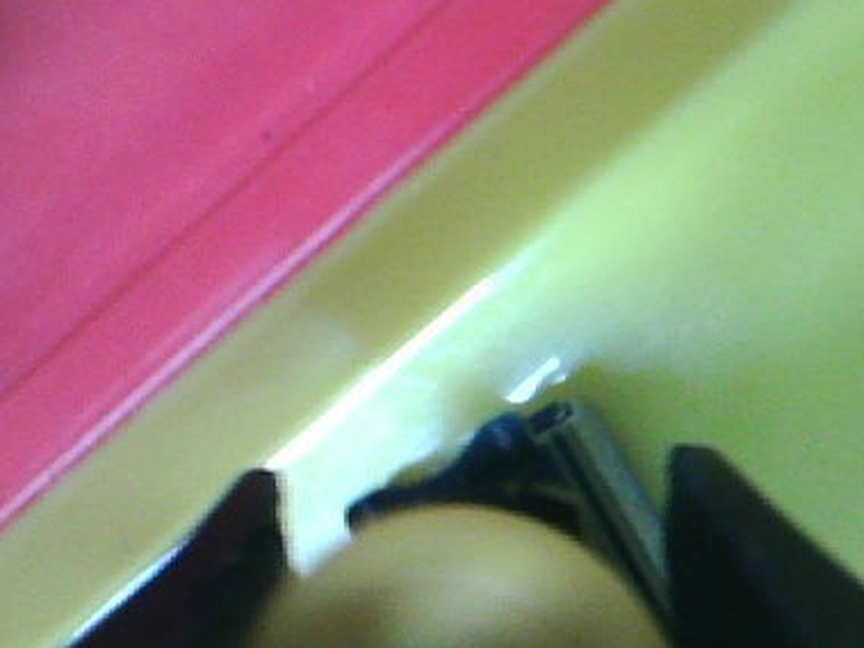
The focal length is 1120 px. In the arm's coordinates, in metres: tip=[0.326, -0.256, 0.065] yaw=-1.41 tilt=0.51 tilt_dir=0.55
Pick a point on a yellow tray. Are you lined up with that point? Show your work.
Yellow tray: at (842, 208)
Where the gripper would land: (495, 549)
Error right in the picture ≈ 0.041 m
Error up in the picture ≈ 0.040 m
Picture right, in the arm's axes = (cos(yaw), sin(yaw)) = (cos(-1.41), sin(-1.41)) = (0.160, -0.987)
Picture up, in the arm's axes = (-sin(yaw), cos(yaw)) = (0.987, 0.160)
Move = error right × picture right + error up × picture up = 0.041 × (0.160, -0.987) + 0.040 × (0.987, 0.160) = (0.046, -0.034) m
New position = tip + move = (0.326, -0.256) + (0.046, -0.034) = (0.372, -0.290) m
Distance to move = √(0.046² + (-0.034)²) = 0.057 m
Lined up (within 0.02 m)? 0.057 ≥ 0.02, so no
